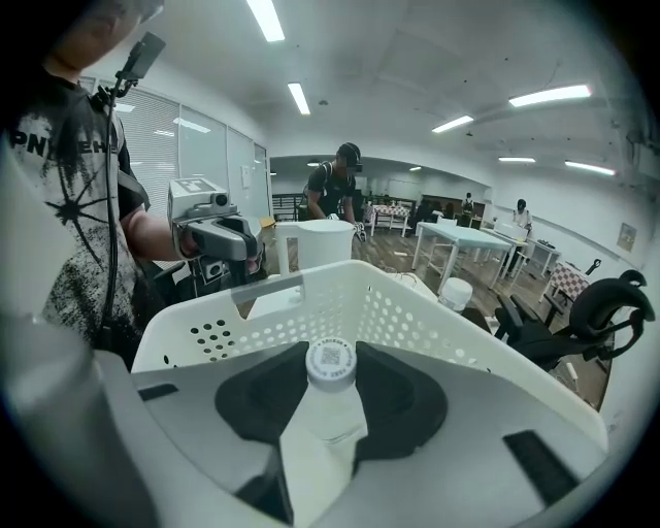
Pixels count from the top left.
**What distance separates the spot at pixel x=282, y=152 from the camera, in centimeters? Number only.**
384.3

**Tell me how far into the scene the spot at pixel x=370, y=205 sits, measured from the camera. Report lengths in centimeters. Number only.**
391.0

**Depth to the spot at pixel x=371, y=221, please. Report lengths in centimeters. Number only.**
381.8

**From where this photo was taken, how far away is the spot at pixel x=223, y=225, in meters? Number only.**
0.190

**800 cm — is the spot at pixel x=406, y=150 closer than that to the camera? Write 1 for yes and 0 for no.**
1

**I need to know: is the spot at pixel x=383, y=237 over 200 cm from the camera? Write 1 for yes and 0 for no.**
1

